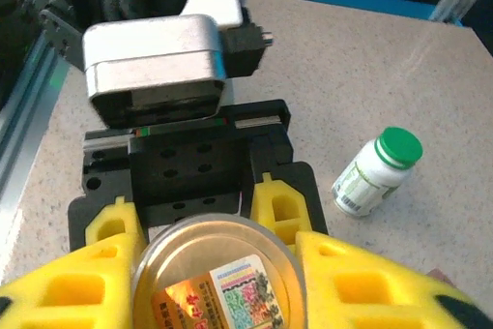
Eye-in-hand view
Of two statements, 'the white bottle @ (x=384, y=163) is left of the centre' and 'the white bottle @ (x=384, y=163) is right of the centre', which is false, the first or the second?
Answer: The first
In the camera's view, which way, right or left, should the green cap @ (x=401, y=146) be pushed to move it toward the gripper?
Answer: Left
